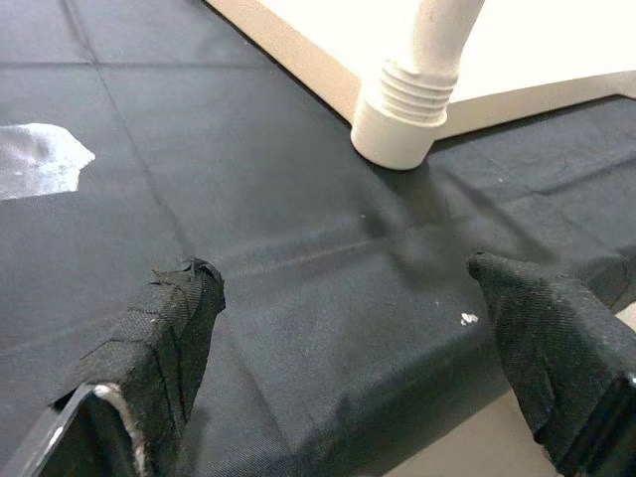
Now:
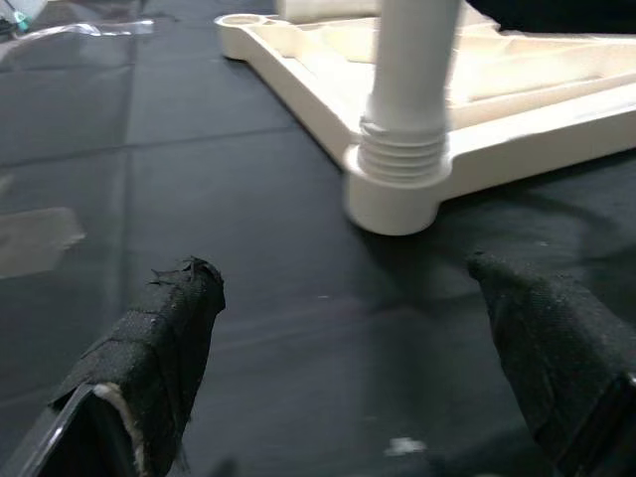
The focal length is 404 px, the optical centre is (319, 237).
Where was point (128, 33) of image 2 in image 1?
out of view
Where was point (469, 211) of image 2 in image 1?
[444, 152]
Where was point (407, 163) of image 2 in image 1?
[427, 104]
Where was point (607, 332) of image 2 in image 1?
on the gripper
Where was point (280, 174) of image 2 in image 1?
[274, 106]
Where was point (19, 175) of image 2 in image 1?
out of view
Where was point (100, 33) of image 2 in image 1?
out of view
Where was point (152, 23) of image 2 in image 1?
out of view
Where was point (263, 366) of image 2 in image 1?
[337, 273]
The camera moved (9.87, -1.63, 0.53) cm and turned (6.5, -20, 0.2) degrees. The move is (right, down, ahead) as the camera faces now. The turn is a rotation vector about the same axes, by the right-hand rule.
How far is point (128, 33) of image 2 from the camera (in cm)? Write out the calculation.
In image 1: out of view, so can't triangulate
Depth ≈ 58.7 cm
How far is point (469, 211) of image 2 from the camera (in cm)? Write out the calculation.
In image 1: (444, 152)
Lens distortion: small
With the camera's turn undone = (444, 152) rotated by (-6.5, 20, -0.2) degrees = (621, 187)
Shift in x = 621 - 469 = 152 px
Pixels from centre = 621 - 319 = 302 px
Depth = (focal length · move right - pixels from centre · move ahead) / shift = (404 · 9.87 - 302 · 0.53) / 152 = (3987.48 - 160.06) / 152 = 3827.42 / 152 = 25.2 cm
